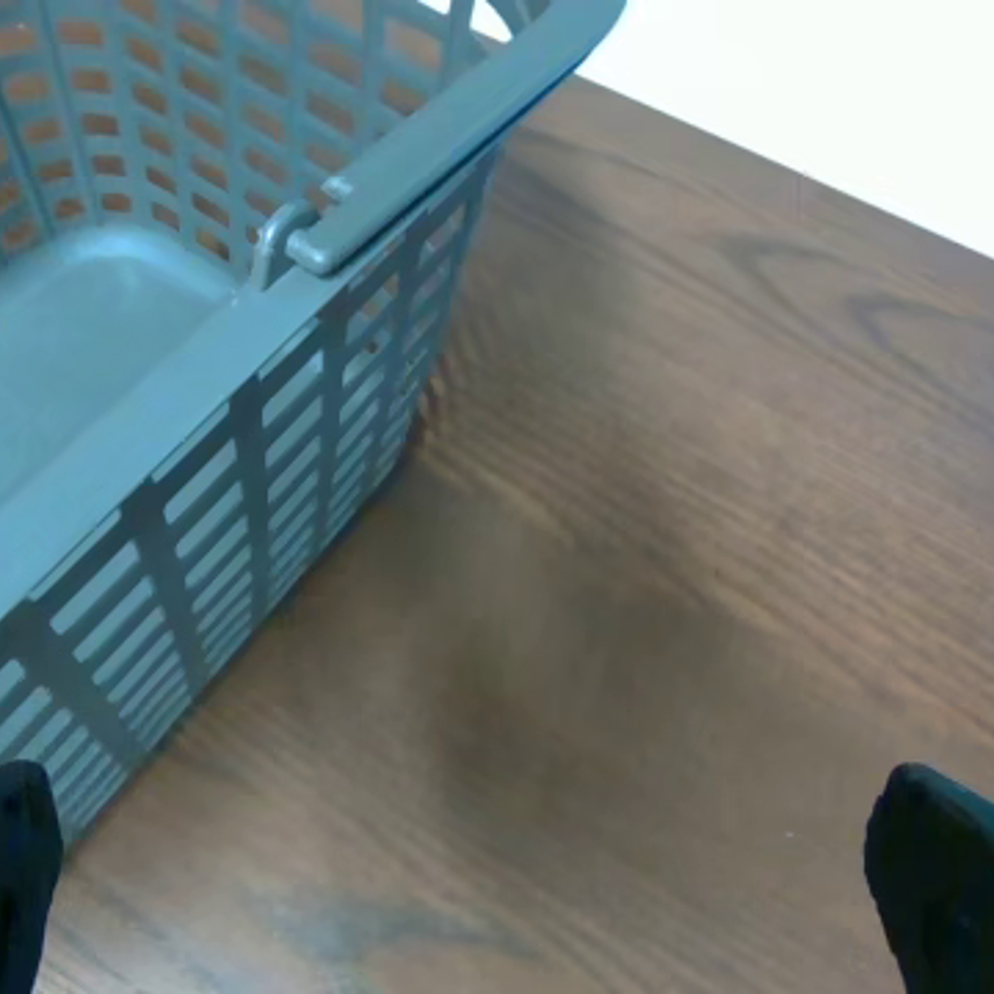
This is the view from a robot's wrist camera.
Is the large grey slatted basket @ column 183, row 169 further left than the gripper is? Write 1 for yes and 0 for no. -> 1
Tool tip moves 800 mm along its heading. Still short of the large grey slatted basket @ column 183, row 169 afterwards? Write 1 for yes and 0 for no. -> 0
